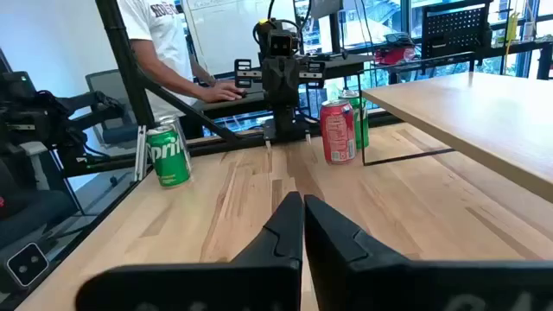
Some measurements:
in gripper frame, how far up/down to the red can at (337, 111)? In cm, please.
Down 5 centimetres.

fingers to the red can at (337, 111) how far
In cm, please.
Roughly 44 centimetres.

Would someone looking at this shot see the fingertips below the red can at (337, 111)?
Yes.

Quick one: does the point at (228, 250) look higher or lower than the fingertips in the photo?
Lower.

